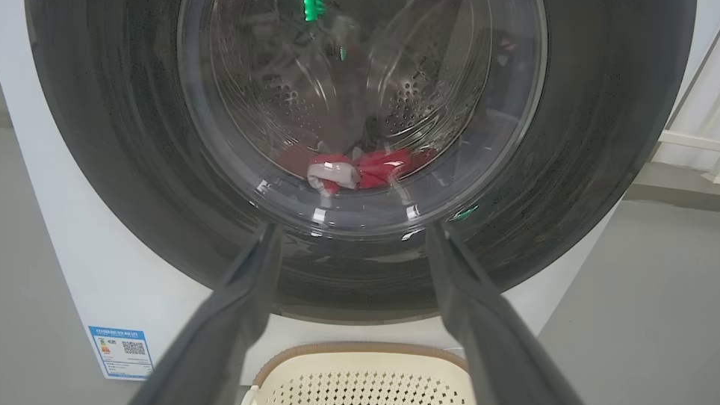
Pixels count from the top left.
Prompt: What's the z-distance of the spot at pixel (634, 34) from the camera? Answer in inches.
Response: Looks like 10 inches.

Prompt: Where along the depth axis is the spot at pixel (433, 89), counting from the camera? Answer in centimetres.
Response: The spot at pixel (433, 89) sits about 38 centimetres away.

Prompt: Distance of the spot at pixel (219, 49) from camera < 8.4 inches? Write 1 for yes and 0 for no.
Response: 0

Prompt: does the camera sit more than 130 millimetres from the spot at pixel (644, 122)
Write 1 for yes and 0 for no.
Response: 1

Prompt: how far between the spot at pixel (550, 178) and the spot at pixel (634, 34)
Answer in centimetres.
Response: Around 13 centimetres, point to point.

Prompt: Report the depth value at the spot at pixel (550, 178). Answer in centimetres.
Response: Its depth is about 33 centimetres.

